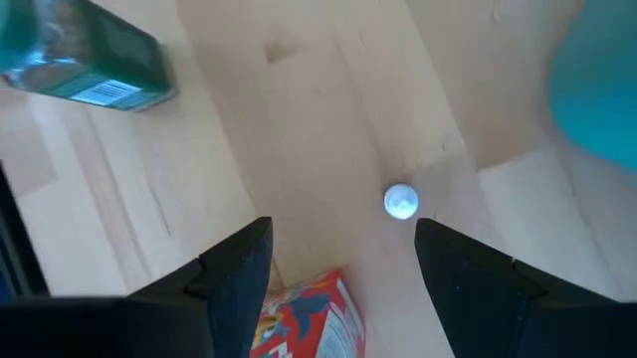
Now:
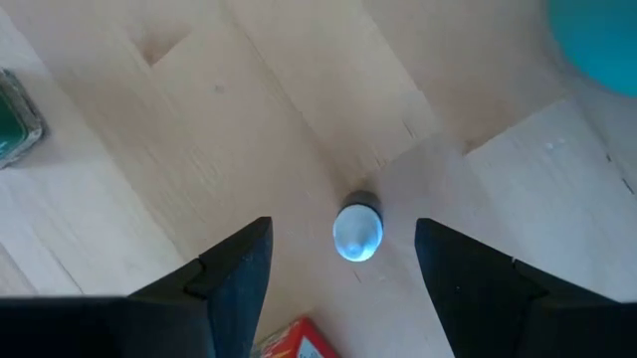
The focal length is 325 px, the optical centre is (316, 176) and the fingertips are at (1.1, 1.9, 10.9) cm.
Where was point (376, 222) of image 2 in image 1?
[415, 197]
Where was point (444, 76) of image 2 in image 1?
[474, 116]
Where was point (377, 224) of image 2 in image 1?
[416, 198]
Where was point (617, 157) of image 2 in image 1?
[578, 195]
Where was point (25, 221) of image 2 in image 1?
[136, 156]
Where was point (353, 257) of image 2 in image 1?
[397, 214]
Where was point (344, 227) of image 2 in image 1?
[393, 196]
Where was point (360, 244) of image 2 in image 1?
[405, 206]
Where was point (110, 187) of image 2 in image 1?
[213, 145]
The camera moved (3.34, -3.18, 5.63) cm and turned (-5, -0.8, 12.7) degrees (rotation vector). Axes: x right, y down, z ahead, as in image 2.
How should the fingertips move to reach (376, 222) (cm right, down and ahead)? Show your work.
In image 1: (415, 197)
Lens distortion: small
With the camera's turn undone = (415, 197) rotated by (5, 0.8, -12.7) degrees = (419, 146)
Shift in y = 146 - 222 = -76 px
Pixels from centre = 146 - 176 = -30 px
Depth = (focal length * move down - pixels from centre * move ahead) / shift = (325 * (-3.18) - (-30) * 5.63) / (-76) = (-1033.5 - (-168.9)) / (-76) = -864.6 / (-76) = 11.4 cm
Right of the camera = (x - centre x) * depth / focal length = (376 - 316) * 11.4 / 325 = 2.1 cm
Down from the camera = (y - centre y) * depth / focal length = (222 - 176) * 11.4 / 325 = 1.6 cm
From the fingertips = (right, down, depth) - fingertips = (2.1, 1.6, 11.4) - (1.1, 1.9, 10.9) = (1.0, -0.3, 0.5) cm
Would closing now pinch that exact spot? yes
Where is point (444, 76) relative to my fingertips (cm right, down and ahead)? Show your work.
In image 1: (474, 116)
Lens distortion: small
With the camera's turn undone = (474, 116) rotated by (5, 0.8, -12.7) degrees = (463, 51)
Shift in y = 51 - 76 = -25 px
Pixels from centre = 51 - 176 = -125 px
Depth = (focal length * move down - pixels from centre * move ahead) / shift = (325 * (-3.18) - (-125) * 5.63) / (-25) = (-1033.5 - (-703.75)) / (-25) = -329.75 / (-25) = 13.2 cm
Right of the camera = (x - centre x) * depth / focal length = (444 - 316) * 13.2 / 325 = 5.2 cm
Down from the camera = (y - centre y) * depth / focal length = (76 - 176) * 13.2 / 325 = -4.1 cm
From the fingertips = (right, down, depth) - fingertips = (5.2, -4.1, 13.2) - (1.1, 1.9, 10.9) = (4.1, -6.0, 2.3) cm
Would closing now pinch that exact spot? no
